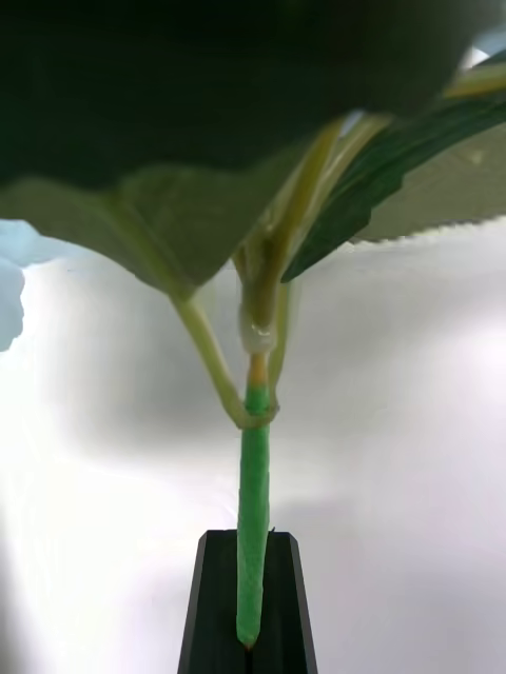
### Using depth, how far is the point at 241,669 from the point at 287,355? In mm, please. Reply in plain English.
Just about 86 mm.

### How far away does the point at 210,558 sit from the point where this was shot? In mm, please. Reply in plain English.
That's 90 mm.

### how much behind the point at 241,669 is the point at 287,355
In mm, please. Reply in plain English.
About 67 mm.

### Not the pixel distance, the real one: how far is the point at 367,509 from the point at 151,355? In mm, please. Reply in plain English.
About 92 mm.

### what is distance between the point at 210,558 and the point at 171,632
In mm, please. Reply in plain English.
Straight line: 81 mm.

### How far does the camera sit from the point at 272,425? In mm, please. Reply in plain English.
Looks like 140 mm.

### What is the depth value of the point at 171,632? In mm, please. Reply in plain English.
Around 145 mm.

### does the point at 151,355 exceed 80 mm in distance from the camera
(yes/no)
yes

